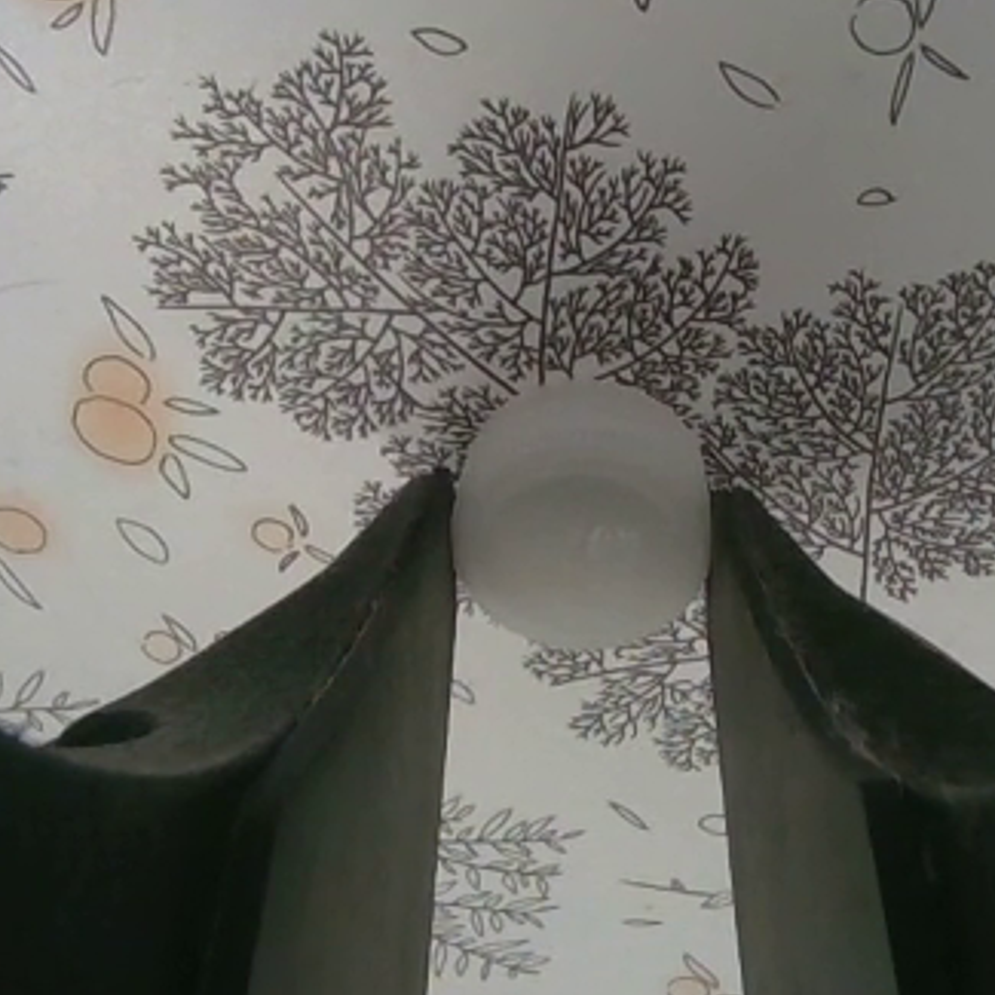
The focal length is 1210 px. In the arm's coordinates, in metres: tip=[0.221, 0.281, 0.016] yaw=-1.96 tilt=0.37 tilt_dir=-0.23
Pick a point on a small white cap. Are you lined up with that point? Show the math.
Small white cap: pixel (583, 488)
Spot straight below the gripper: (585, 508)
Error right in the picture ~ 0.000 m
Error up in the picture ~ 0.010 m
Picture right, in the arm's axes = (cos(yaw), sin(yaw)) = (cos(-1.96), sin(-1.96)) = (-0.379, -0.925)
Picture up, in the arm's axes = (-sin(yaw), cos(yaw)) = (0.925, -0.379)
Move = error right * picture right + error up * picture up = 0.000 * (-0.379, -0.925) + 0.010 * (0.925, -0.379) = (0.009, -0.004) m
Goal = tip + move = (0.221, 0.281) + (0.009, -0.004) = (0.230, 0.277) m
Length of the move = sqrt(0.009**2 + (-0.004)**2) = 0.010 m
Lined up (within 0.02 m)? 0.010 < 0.02, so yes
